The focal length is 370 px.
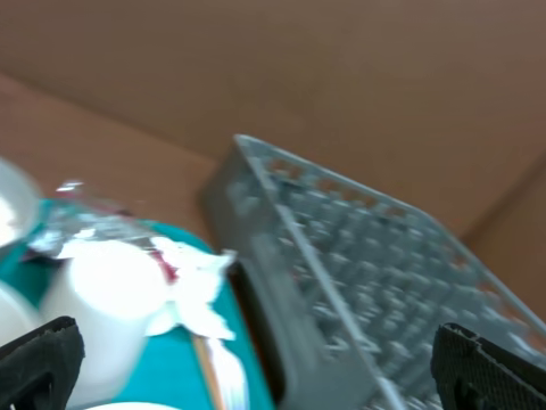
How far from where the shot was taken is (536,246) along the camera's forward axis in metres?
0.921

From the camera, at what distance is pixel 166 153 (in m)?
0.570

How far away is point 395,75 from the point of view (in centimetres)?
66.8

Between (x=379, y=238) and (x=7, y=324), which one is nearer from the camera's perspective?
(x=7, y=324)

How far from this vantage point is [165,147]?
58.2 centimetres

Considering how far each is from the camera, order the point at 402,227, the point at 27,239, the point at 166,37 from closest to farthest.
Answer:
the point at 27,239
the point at 166,37
the point at 402,227

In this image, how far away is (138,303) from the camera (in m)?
0.201

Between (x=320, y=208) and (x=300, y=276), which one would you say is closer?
(x=300, y=276)

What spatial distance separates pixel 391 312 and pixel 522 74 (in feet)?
1.912

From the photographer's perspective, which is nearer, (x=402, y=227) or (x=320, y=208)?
(x=320, y=208)

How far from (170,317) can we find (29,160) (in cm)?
23.6

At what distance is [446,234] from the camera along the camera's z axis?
0.734 metres

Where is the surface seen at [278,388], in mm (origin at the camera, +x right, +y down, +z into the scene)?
(4, 156, 313)

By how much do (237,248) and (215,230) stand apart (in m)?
0.058

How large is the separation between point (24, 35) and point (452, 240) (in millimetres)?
771

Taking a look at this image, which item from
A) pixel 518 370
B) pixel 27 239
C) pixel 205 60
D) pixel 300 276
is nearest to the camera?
pixel 518 370

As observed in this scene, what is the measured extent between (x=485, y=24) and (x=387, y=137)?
250mm

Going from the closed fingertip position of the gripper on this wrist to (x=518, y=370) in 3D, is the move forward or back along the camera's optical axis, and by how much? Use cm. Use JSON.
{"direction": "back", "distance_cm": 2.6}

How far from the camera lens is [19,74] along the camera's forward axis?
485mm

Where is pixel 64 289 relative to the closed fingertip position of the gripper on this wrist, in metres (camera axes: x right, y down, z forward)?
(-0.103, 0.010, 0.091)

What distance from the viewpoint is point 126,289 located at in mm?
202

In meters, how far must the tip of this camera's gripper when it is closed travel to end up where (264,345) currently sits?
0.265

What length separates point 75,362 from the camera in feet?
0.297

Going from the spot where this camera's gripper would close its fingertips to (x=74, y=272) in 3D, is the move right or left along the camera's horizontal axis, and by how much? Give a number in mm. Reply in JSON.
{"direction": "left", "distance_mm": 100}

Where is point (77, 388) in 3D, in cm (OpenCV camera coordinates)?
(-11.3, 10.6, 20.7)

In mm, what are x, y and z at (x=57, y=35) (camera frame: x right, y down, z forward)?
(-284, -223, 473)

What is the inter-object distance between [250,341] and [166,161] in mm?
312
